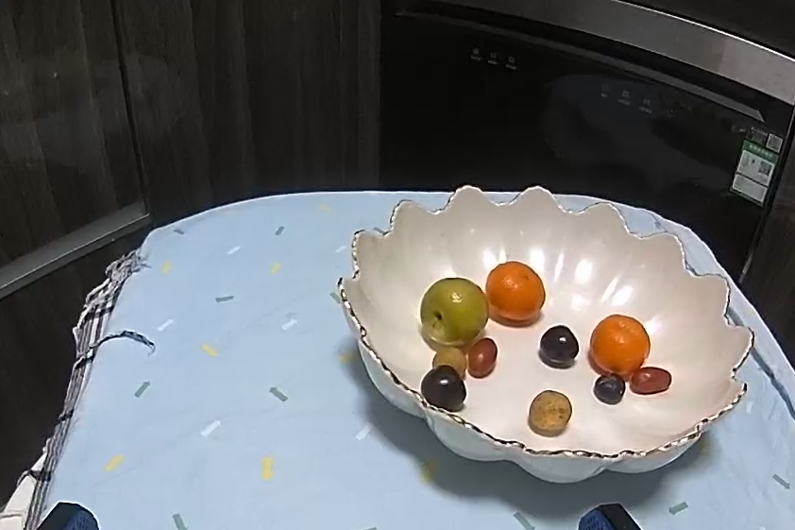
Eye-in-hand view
**Question:** Determine if the white scalloped bowl near (599, 269) sits right or left of the green fruit near (451, 312) in the picture. Format: JSON
**Answer:** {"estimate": "right"}

**Question:** Is the green fruit near (451, 312) small enough across to fit between gripper fingers set to 2 cm? Format: JSON
**Answer:** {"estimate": false}

